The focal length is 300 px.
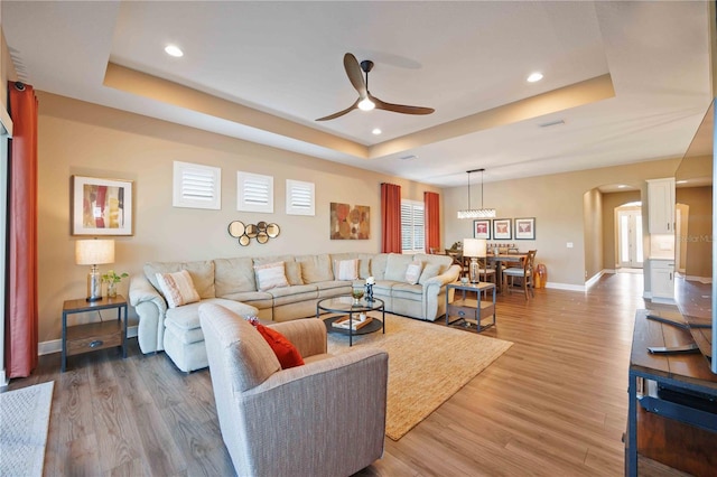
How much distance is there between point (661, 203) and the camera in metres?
6.16

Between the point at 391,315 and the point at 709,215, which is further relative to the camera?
the point at 391,315

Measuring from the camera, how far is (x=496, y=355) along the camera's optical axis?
3.33m

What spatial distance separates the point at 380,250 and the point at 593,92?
4.96m

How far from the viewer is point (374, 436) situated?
1.66 meters

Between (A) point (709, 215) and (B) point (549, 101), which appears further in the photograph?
(B) point (549, 101)

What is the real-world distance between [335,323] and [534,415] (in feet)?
7.85

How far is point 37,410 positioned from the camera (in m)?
2.27

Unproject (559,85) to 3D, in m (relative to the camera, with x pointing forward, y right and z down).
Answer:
(3.76, 2.49, -1.89)

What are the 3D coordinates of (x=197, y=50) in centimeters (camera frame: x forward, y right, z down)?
(302, -160, -187)

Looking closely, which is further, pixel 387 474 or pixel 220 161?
pixel 220 161

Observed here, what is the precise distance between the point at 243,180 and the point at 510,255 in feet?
19.7

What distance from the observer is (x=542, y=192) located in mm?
7891

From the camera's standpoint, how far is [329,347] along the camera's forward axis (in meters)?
3.64

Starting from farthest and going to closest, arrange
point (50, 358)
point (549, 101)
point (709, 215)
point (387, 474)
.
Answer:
point (549, 101) > point (50, 358) > point (387, 474) > point (709, 215)

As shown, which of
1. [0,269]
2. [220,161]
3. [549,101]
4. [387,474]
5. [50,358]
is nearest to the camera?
[387,474]

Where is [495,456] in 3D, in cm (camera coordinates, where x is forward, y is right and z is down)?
(184, 83, 132)

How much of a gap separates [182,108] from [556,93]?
15.4 feet

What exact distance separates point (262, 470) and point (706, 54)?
14.6ft

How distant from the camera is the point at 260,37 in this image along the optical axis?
282 centimetres

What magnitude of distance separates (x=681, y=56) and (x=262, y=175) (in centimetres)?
519

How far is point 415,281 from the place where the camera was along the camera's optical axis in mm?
5258

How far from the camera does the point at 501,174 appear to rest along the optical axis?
25.3 feet
